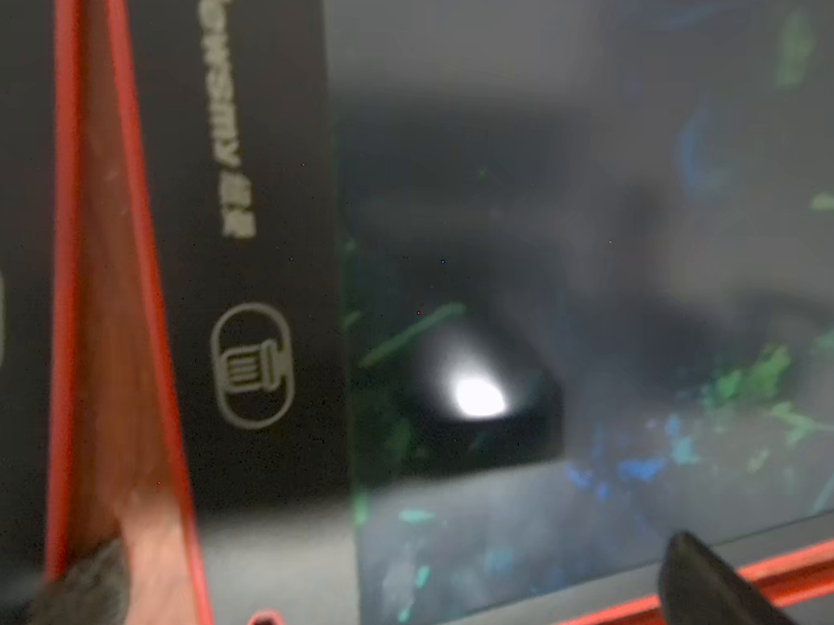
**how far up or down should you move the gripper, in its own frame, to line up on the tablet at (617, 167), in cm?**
Up 5.5 centimeters

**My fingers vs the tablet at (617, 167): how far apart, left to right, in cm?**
Right 3.9 centimeters

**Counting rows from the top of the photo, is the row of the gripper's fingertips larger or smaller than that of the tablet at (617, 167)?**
Larger

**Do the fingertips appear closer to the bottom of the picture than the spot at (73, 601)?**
No

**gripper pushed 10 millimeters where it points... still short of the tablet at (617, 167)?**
Yes

